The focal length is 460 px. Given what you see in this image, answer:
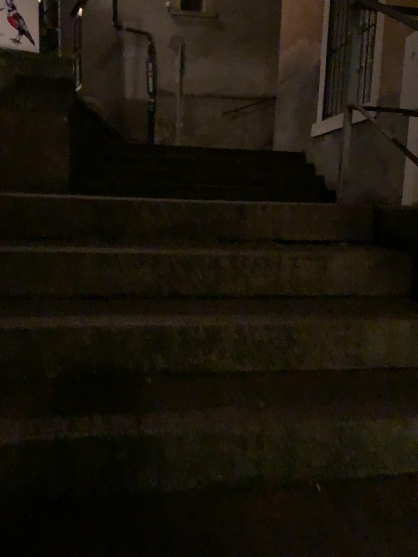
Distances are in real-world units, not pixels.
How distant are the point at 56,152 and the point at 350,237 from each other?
7.12ft

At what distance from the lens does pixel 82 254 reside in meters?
1.59

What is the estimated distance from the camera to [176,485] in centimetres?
111

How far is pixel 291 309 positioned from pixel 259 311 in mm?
120

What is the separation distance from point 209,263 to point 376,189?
2774 mm

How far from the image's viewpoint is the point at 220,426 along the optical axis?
1.12 metres

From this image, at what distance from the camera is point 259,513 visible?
1.05m

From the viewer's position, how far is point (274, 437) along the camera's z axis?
3.72 feet

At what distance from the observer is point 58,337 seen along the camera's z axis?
1.32m

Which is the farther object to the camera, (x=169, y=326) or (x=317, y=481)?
(x=169, y=326)

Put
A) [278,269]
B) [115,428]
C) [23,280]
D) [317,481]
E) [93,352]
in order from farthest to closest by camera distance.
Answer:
[278,269]
[23,280]
[93,352]
[317,481]
[115,428]

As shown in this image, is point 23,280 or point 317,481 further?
point 23,280

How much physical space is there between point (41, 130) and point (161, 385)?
2438 millimetres

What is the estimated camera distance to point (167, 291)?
5.43ft

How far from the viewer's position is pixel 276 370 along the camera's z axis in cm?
144

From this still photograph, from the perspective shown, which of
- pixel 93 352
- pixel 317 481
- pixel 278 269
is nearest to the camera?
pixel 317 481

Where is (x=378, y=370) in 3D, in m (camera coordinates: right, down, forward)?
(0.55, 0.31, 1.48)

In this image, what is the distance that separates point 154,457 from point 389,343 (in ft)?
2.83

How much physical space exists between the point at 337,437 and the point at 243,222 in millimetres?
1074

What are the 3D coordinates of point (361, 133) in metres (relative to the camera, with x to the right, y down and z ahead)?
(1.40, -1.27, 4.21)

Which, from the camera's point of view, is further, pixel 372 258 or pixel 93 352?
pixel 372 258

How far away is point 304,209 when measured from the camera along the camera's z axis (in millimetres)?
2117

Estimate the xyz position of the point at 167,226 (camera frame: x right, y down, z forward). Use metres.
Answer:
(-0.17, -0.19, 1.93)
